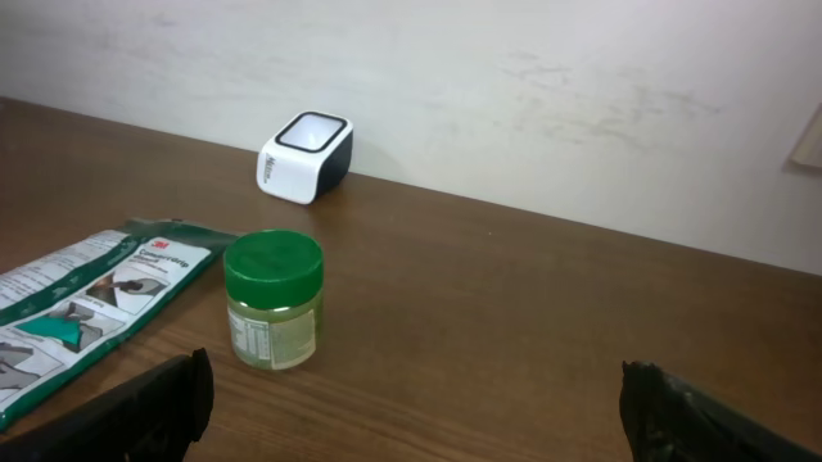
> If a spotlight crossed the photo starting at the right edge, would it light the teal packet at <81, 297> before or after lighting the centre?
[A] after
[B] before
A
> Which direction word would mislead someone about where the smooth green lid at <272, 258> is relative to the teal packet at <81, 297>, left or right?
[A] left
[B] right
A
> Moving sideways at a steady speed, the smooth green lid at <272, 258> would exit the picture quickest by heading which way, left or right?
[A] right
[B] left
B
